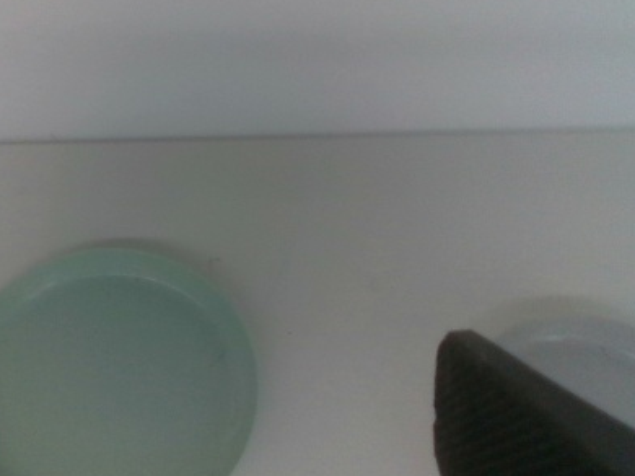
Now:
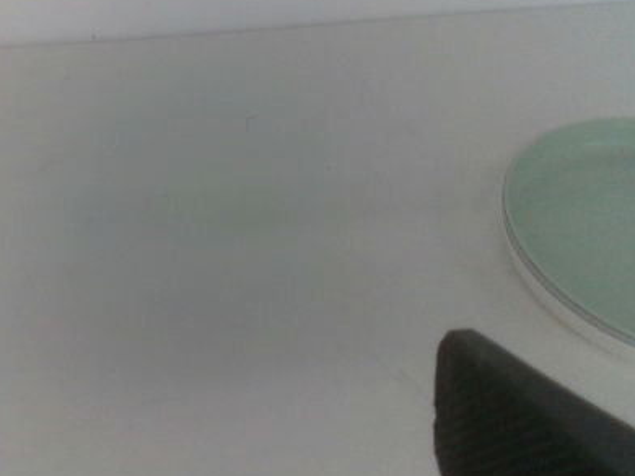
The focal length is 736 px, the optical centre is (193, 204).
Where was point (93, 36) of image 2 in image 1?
[50, 137]
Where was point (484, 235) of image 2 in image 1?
hidden
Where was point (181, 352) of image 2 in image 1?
out of view
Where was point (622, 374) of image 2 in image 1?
out of view
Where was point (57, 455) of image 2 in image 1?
out of view
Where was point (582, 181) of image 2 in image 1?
hidden
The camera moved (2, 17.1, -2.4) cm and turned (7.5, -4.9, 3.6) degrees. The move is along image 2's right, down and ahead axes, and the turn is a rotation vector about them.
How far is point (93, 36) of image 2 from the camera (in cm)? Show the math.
In image 1: (50, 137)
Lens distortion: small
With the camera's turn undone = (50, 137) rotated by (-7.5, 4.9, -3.6) degrees = (114, 241)
Shift in y = 241 - 36 = 205 px
Pixels from centre = 241 - 204 = 37 px
Depth = (focal length · move down - pixels from centre · move ahead) / shift = (736 · 17.1 - 37 · (-2.4)) / 205 = (12585.6 - (-88.8)) / 205 = 12674.4 / 205 = 61.8 cm
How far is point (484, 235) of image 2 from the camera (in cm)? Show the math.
In image 1: hidden, so can't triangulate
Depth by eye ≈ 44.3 cm
